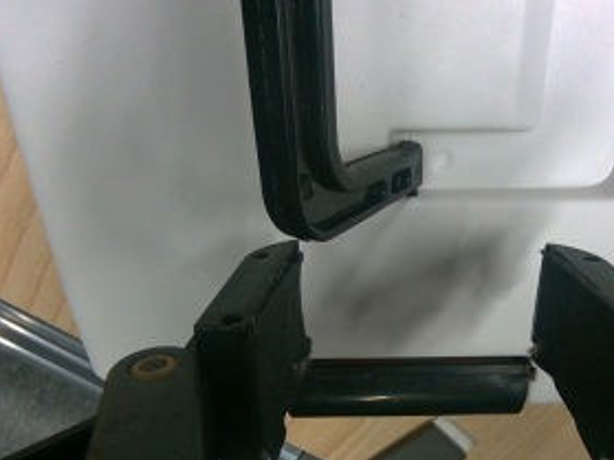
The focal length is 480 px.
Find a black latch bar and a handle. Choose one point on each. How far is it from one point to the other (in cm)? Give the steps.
Black latch bar: pixel (406, 388), depth ≈ 13.1 cm
Handle: pixel (293, 166), depth ≈ 6.8 cm
Offset in the image plane ≈ 5.2 cm
Depth offset = 13.1 - 6.8 = 6.3 cm
Total distance = √(offset in the image plane² + depth offset²) = √(5.2² + 6.3²) = 8.2 cm
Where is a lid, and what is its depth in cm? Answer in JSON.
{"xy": [128, 141], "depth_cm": 10.7}
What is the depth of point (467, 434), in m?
0.173
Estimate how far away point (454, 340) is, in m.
0.130
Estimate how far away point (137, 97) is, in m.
0.103
